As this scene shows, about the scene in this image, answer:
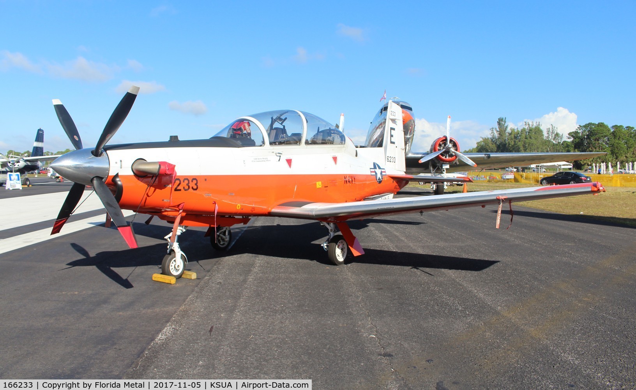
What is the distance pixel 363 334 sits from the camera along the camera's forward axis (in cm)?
420

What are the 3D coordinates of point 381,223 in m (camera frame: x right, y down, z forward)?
(2.26, 1.01, 14.03)

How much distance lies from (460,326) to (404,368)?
1.30 m

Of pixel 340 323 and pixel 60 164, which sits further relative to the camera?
pixel 60 164

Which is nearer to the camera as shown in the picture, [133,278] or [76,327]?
[76,327]

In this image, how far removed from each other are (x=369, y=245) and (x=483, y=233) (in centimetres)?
388

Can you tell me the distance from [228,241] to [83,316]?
14.0 ft

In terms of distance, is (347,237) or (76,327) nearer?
(76,327)

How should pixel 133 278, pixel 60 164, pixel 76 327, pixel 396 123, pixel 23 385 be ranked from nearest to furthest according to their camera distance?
1. pixel 23 385
2. pixel 76 327
3. pixel 60 164
4. pixel 133 278
5. pixel 396 123

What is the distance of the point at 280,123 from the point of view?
7.52 meters

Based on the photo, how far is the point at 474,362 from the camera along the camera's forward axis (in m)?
3.56

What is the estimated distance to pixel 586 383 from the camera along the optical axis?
320 cm

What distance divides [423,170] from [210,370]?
24017mm

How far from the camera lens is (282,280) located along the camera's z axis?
6422 millimetres

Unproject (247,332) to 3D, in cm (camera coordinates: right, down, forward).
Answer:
(-77, 149, 427)

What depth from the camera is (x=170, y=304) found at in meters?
5.24

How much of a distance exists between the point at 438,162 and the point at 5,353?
74.6 ft

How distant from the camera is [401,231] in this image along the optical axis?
39.1 ft

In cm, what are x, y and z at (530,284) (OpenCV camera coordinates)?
(331, 139, 612)

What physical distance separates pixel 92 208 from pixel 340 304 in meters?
18.0

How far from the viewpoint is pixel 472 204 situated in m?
6.59

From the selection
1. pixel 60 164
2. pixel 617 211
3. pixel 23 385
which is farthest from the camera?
pixel 617 211

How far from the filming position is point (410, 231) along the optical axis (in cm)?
1184
